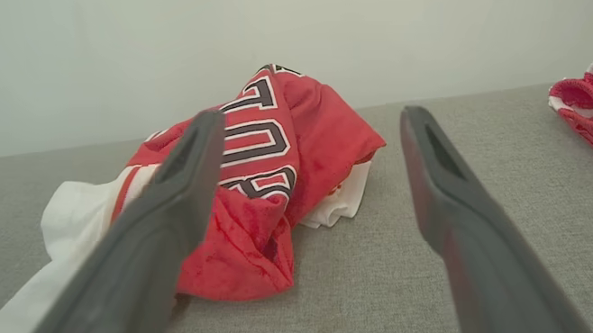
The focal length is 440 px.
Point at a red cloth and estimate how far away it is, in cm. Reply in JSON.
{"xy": [297, 137], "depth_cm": 29.3}
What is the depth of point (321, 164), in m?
0.287
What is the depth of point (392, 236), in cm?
28.6
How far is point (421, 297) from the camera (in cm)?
24.2
